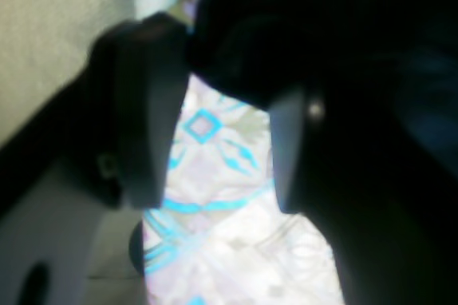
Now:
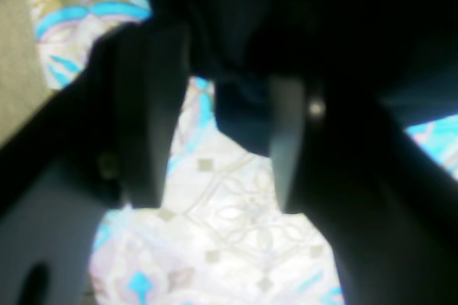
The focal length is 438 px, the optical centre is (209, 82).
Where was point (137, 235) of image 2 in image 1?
[204, 261]
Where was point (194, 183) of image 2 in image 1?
[272, 217]
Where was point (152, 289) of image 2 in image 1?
out of view
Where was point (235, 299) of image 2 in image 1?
out of view
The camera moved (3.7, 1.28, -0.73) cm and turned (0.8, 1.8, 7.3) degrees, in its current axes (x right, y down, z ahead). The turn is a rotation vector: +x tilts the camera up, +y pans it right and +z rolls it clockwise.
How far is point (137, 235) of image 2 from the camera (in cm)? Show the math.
Same point in image 1: (204, 261)
Lens distortion: small
With the camera's turn undone = (204, 261) rotated by (-0.8, -1.8, -7.3) degrees = (214, 268)
Parallax in x = 214 - 137 = 77 px
Pixels from centre = 214 - 209 = 5 px
Depth = (focal length * move right - pixels from centre * move ahead) / parallax = (438 * 3.7 - 5 * (-0.73)) / 77 = (1620.6 - (-3.65)) / 77 = 1624.25 / 77 = 21.1 cm
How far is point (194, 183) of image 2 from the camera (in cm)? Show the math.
Same point in image 1: (272, 217)
Lens distortion: small
With the camera's turn undone = (272, 217) rotated by (-0.8, -1.8, -7.3) degrees = (275, 215)
Parallax in x = 275 - 194 = 81 px
Pixels from centre = 275 - 209 = 66 px
Depth = (focal length * move right - pixels from centre * move ahead) / parallax = (438 * 3.7 - 66 * (-0.73)) / 81 = (1620.6 - (-48.18)) / 81 = 1668.78 / 81 = 20.6 cm
